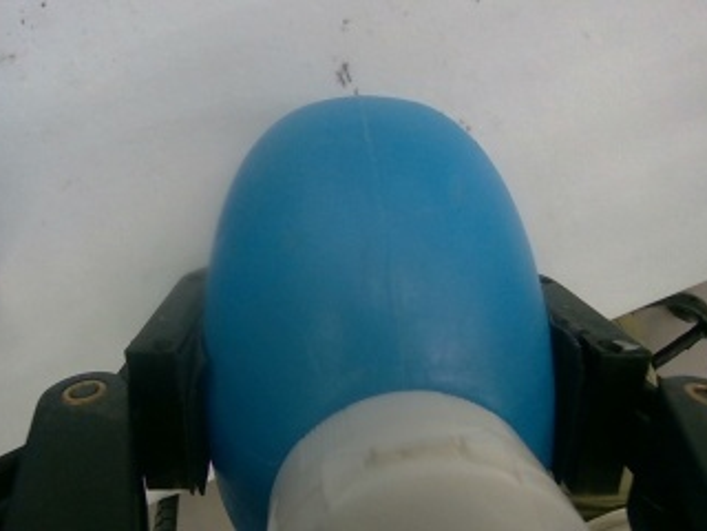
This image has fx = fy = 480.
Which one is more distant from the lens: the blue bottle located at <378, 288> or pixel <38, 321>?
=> The farther one is pixel <38, 321>.
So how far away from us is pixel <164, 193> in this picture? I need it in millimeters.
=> 210 millimeters or so.
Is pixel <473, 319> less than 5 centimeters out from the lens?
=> no
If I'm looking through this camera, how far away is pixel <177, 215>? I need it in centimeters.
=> 21.4 centimeters from the camera.
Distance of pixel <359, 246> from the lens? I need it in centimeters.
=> That's 7.3 centimeters.
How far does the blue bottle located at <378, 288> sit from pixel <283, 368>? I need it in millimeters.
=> Looks like 18 millimeters.
